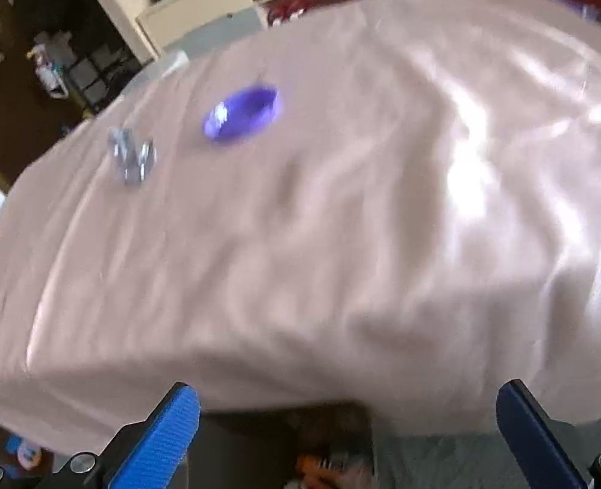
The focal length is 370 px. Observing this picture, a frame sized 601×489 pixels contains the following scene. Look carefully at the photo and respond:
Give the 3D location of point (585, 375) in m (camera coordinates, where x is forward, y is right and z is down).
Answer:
(0.207, 0.215, 0.095)

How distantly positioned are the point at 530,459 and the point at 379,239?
0.451 ft

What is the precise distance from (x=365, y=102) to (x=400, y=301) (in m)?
0.180

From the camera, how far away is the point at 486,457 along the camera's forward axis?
0.388m

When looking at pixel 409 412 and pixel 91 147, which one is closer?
pixel 409 412

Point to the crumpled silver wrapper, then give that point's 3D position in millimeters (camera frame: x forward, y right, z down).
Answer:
(131,157), at (319, -160, -84)

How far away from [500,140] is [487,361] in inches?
5.54

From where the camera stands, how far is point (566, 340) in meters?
0.178

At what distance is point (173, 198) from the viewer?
299mm

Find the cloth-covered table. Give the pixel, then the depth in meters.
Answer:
(345,249), 0.198 meters

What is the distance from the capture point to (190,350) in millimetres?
203

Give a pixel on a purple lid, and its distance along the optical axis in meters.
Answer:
[241, 115], 0.337 meters

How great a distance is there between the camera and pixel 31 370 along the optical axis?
10.05 inches

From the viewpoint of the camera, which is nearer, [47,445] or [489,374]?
[489,374]

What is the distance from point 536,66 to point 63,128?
2656 millimetres

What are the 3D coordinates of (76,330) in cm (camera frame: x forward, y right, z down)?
(25.1, -18.0, 6.2)

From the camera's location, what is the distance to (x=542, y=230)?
0.524ft

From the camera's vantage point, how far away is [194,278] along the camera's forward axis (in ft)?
0.750

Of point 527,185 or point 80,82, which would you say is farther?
point 80,82

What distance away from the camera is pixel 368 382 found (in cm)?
21.6
